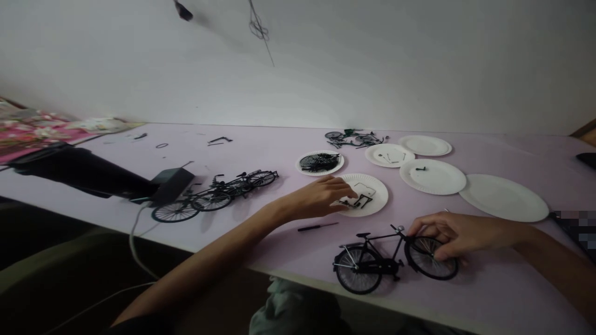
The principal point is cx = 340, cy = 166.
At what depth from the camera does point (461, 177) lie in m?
0.38

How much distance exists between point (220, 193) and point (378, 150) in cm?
47.2

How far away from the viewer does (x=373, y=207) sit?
12.71 inches

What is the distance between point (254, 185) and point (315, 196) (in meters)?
0.23

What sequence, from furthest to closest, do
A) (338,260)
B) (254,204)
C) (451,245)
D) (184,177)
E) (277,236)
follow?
(184,177) → (254,204) → (277,236) → (338,260) → (451,245)

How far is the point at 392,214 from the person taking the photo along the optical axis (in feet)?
1.01

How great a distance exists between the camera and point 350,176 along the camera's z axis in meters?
0.40

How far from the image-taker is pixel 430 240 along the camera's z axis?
24.8 cm

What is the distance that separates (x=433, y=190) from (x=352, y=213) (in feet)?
0.69

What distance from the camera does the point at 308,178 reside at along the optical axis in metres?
0.42

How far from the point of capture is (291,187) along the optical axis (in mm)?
400

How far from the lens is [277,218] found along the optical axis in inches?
9.22

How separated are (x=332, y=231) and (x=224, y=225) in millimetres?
247

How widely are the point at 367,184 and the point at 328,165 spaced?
14.2 centimetres

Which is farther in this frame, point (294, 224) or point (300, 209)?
point (294, 224)

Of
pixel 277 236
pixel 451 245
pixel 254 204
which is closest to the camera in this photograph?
pixel 451 245

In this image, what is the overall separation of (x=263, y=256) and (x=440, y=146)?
1.990 ft

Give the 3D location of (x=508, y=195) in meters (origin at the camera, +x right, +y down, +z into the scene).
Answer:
(0.375, 0.086, 0.328)

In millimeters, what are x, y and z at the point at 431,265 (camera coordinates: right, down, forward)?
(134, 194, 216)

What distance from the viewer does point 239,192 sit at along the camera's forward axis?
1.228 feet

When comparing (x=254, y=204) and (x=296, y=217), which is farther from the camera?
(x=254, y=204)

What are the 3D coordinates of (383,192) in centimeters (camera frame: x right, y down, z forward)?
(10.2, 8.4, 35.1)
